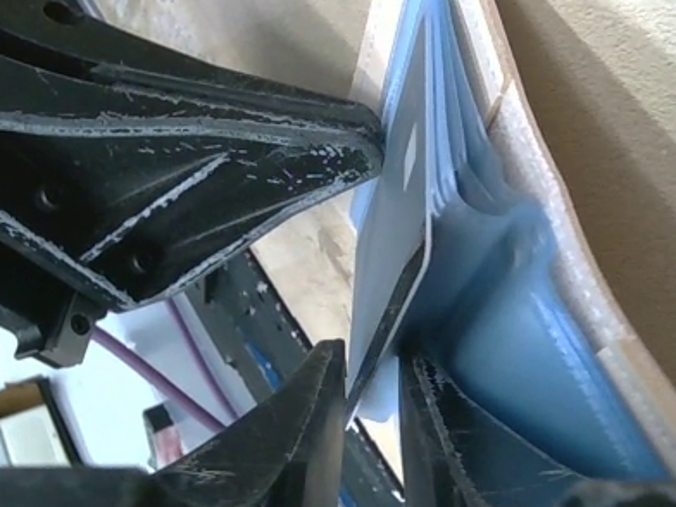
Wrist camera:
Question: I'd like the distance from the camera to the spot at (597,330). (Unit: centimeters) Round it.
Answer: 10 centimeters

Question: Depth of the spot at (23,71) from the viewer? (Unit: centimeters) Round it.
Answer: 15 centimeters

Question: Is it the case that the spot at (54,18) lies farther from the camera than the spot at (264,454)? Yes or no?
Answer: Yes

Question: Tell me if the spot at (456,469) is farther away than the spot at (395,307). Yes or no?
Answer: No

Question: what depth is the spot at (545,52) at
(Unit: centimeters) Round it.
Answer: 12 centimeters

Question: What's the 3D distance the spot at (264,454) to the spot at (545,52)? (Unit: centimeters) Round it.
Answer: 8 centimeters

